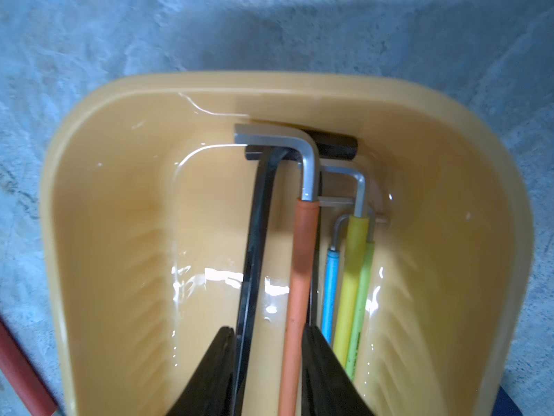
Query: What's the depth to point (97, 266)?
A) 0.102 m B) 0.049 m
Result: A) 0.102 m
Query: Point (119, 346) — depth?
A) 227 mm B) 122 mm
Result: B) 122 mm
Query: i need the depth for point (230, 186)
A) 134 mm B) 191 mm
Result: A) 134 mm
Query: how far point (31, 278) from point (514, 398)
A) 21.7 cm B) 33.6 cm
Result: B) 33.6 cm
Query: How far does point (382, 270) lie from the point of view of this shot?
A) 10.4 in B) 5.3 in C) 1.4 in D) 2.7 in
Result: B) 5.3 in
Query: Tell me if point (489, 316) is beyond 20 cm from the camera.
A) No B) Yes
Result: A) No
